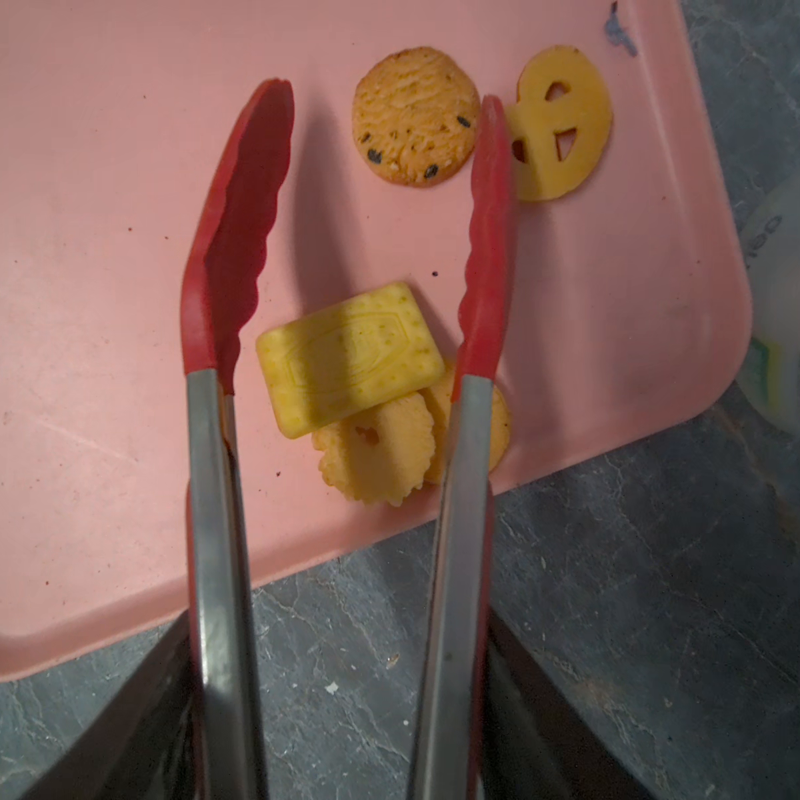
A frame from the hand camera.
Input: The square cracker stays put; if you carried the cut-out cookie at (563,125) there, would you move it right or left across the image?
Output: left
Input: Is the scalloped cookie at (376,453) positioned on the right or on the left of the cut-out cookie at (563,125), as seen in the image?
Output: left
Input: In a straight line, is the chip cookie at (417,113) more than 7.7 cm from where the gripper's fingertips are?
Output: yes
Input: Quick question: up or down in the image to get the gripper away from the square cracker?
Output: down
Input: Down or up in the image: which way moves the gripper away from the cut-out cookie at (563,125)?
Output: down
